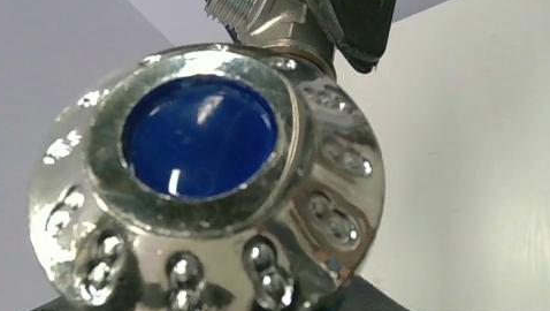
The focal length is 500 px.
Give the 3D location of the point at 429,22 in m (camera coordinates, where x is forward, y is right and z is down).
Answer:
(0.788, 0.240, -0.207)

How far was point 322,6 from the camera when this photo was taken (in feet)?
0.43

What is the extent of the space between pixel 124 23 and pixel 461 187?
68.7 cm

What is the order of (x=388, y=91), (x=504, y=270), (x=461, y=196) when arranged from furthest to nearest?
(x=388, y=91) → (x=461, y=196) → (x=504, y=270)

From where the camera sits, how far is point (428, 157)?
63.3cm

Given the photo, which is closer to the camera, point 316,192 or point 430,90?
point 316,192

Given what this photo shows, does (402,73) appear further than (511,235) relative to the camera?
Yes

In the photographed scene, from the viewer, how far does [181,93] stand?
0.201 feet

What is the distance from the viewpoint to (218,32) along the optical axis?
1.00 metres

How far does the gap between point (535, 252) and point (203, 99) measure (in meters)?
0.51

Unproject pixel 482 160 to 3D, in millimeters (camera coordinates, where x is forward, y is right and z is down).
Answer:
(582, 239, 6)

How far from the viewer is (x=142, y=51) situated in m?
0.97

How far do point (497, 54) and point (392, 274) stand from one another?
32.6cm

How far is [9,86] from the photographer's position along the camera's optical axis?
738 millimetres

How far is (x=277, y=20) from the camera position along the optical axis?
0.14 meters

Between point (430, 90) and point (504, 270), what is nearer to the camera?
point (504, 270)

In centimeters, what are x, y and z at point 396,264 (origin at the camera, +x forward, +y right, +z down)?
(57.0, 13.7, 12.4)

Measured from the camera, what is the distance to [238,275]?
2.19 inches

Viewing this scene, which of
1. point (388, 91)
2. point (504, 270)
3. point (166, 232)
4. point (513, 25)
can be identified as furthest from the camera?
point (388, 91)

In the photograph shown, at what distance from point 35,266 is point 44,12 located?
41.3 centimetres

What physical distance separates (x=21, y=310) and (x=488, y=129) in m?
0.67

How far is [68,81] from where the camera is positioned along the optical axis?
825 millimetres

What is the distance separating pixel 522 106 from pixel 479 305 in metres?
0.25
